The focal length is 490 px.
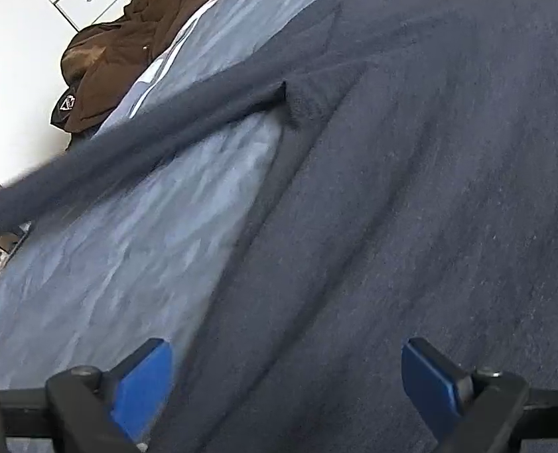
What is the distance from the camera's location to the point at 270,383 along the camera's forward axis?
21.4cm

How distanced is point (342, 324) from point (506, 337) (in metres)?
0.073

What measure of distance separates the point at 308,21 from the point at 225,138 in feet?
0.511

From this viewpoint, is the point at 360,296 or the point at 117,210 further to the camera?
the point at 117,210

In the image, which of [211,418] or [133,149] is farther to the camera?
[133,149]

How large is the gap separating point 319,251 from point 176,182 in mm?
185

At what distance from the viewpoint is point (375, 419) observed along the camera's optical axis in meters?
0.180

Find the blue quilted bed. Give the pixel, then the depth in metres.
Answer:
(134, 237), 0.389 metres

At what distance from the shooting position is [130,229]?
0.398 m

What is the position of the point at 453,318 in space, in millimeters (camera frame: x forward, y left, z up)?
(193, -72, -38)

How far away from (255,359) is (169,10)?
1020 millimetres

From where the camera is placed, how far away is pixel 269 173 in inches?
12.96

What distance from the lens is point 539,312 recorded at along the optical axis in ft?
0.565

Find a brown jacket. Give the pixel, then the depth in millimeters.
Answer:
(134, 37), 1070 millimeters

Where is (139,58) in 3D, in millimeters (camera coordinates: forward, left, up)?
(1041, 315, 379)

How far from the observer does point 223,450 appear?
20.2 cm

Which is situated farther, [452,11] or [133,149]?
[133,149]

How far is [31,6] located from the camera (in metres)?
1.757

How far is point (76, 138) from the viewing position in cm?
108.0
